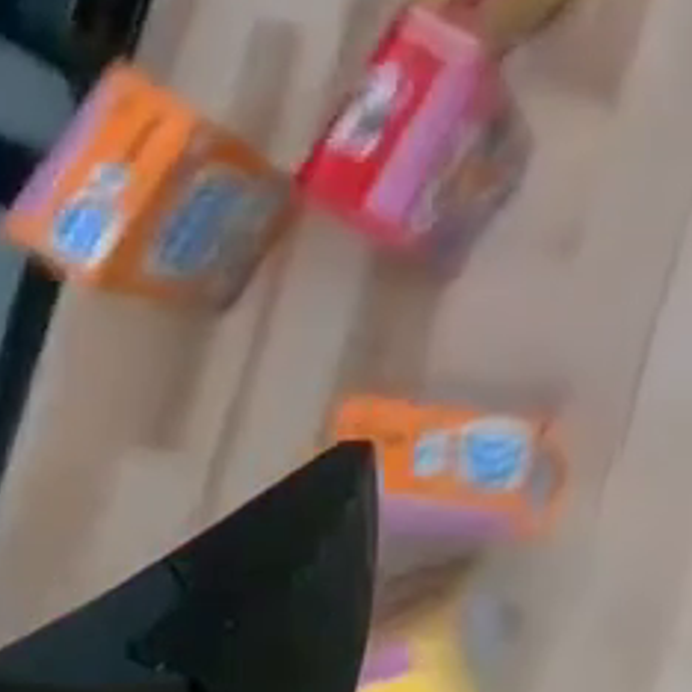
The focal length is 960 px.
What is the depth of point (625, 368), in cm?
42.0
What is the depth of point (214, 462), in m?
0.443
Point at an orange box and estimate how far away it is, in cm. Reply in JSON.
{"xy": [468, 462], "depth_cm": 29.6}
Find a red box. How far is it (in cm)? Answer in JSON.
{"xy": [415, 158], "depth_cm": 31.3}
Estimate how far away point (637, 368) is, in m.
0.420
